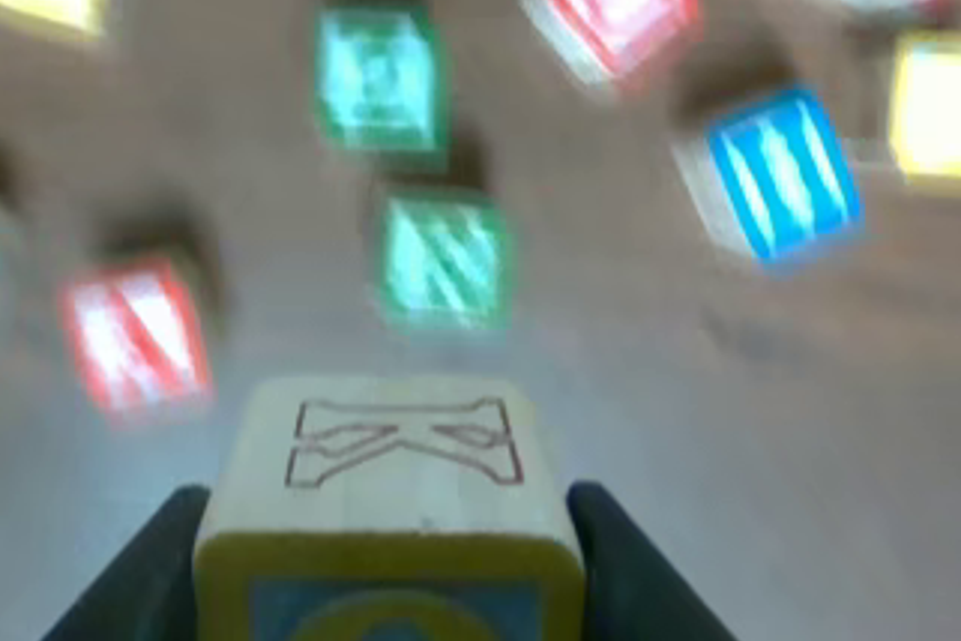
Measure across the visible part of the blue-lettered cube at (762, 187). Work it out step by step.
Physical size ≈ 3.7 cm
Edges: (703, 214), (843, 153)
Size in pixels = √((843 - 703)² + (214 - 153)²) = 153 px
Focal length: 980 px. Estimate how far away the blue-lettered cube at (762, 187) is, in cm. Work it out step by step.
Distance = focal length · physical size / size in pixels = 980 · 3.7 / 153 = 23.7 cm
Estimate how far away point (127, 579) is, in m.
0.073
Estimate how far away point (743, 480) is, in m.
0.280
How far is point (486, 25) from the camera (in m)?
0.268
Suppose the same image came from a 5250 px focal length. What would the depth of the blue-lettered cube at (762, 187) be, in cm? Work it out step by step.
Distance = focal length · physical size / size in pixels = 5250 · 3.7 / 153 = 127.0 cm
